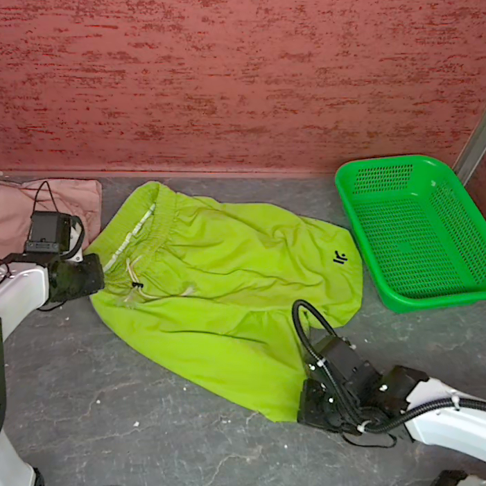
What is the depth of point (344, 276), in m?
1.055
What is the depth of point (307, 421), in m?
0.766
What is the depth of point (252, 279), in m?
1.011
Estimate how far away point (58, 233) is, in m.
0.782
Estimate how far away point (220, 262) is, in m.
1.040
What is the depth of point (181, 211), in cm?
114.2
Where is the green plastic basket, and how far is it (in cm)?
(423, 243), 110.7 cm
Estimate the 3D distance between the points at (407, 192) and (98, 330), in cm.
77.0
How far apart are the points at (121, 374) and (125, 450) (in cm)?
13.5
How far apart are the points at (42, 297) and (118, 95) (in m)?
0.557
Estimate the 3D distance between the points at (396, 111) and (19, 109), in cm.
84.3
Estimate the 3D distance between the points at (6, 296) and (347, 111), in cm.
84.1
